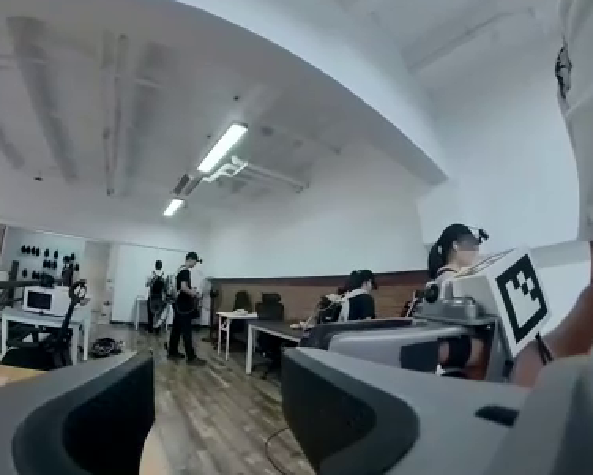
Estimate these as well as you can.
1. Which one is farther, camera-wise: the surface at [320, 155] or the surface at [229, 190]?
The surface at [229, 190]
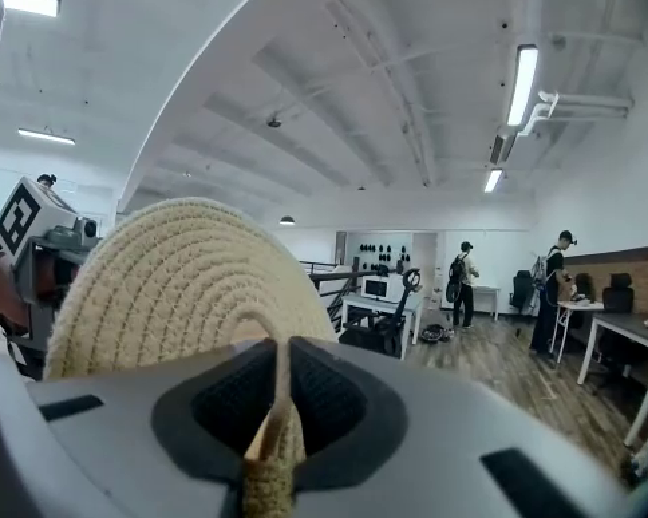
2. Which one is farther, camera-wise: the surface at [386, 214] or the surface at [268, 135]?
The surface at [386, 214]
